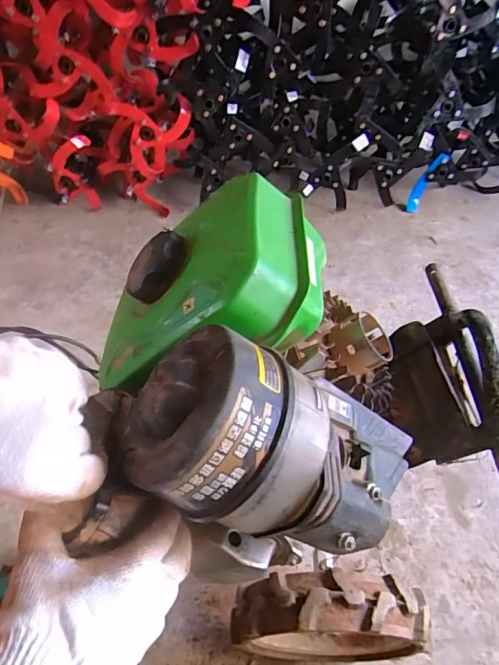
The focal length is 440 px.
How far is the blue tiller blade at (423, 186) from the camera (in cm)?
168.7
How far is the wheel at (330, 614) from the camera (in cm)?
73.1
